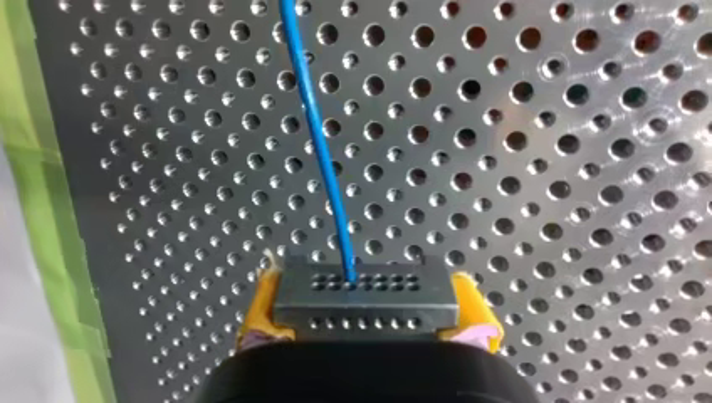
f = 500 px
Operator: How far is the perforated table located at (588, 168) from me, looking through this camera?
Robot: 21 centimetres.
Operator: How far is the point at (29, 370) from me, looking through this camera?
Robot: 40 centimetres.
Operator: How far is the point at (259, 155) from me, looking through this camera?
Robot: 25 centimetres.
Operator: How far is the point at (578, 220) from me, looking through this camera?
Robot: 22 centimetres.
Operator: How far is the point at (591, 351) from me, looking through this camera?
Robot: 25 centimetres.
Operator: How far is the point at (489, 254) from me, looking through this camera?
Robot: 24 centimetres.
